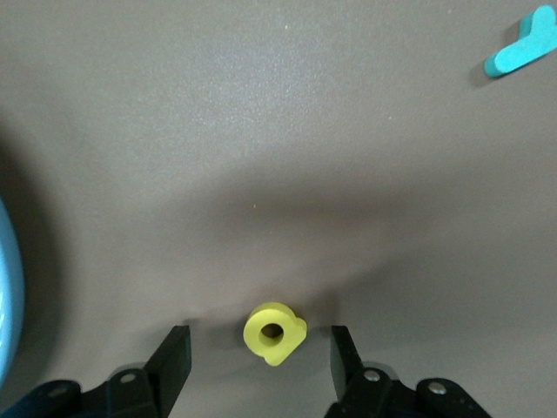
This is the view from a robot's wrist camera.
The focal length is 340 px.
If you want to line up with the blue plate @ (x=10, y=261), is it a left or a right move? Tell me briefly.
Relative to my fingers, the blue plate @ (x=10, y=261) is on my left.
